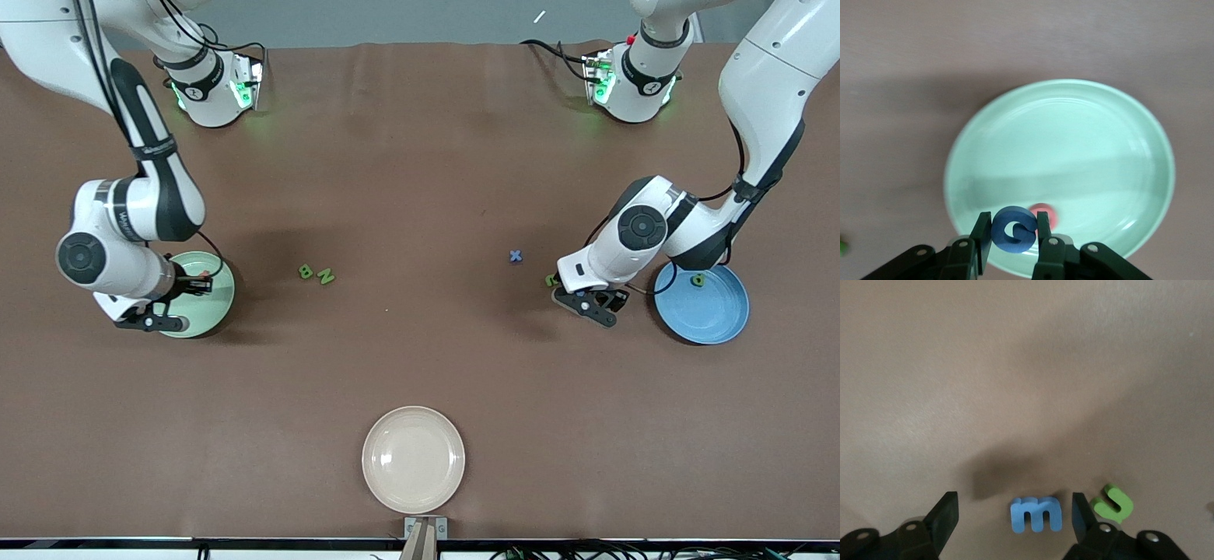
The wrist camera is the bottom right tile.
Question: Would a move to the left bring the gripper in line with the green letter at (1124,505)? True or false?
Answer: False.

